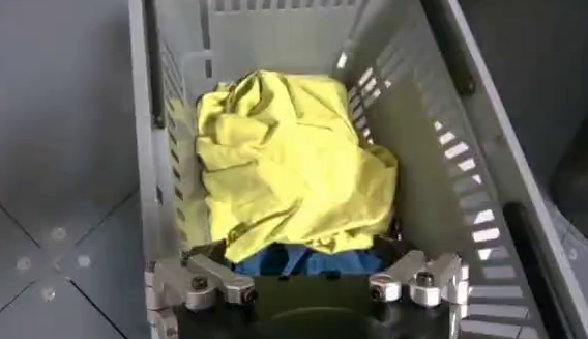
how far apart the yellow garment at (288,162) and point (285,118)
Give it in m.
0.052 metres
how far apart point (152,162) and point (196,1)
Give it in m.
0.199 metres
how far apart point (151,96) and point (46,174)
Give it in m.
0.269 metres
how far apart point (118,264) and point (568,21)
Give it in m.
0.935 metres
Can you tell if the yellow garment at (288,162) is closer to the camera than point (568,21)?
yes
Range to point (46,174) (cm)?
41.9 centimetres
